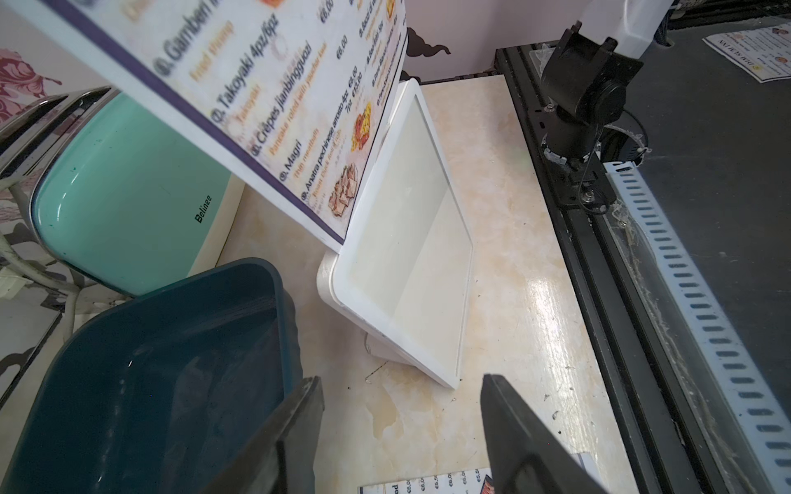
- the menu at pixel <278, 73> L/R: left
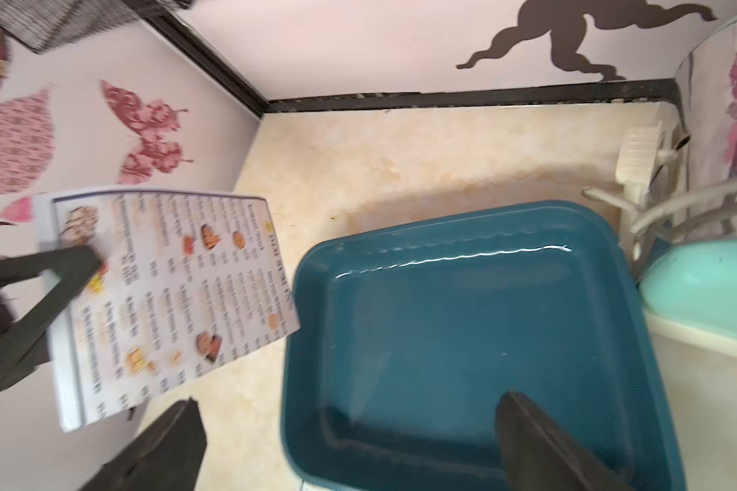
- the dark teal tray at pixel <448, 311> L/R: right
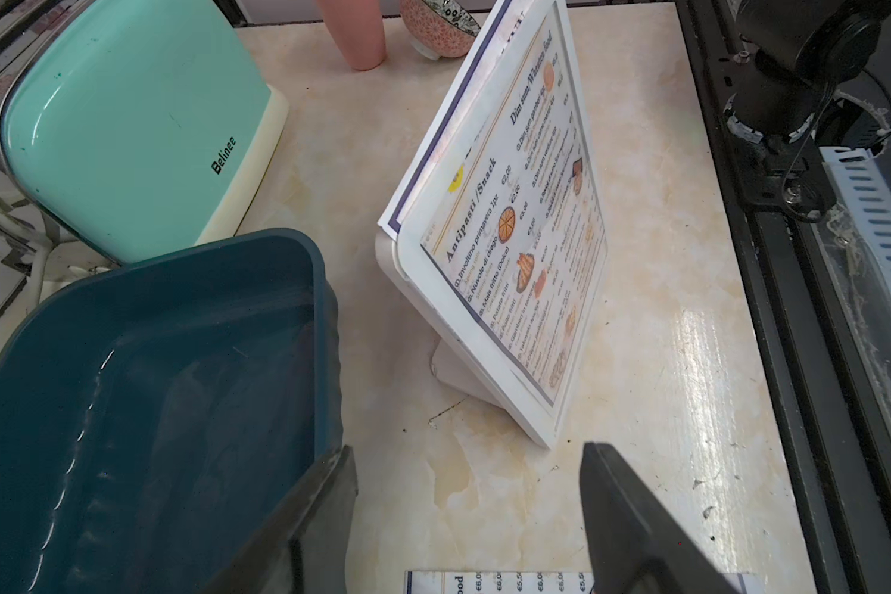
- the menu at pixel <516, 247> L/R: right
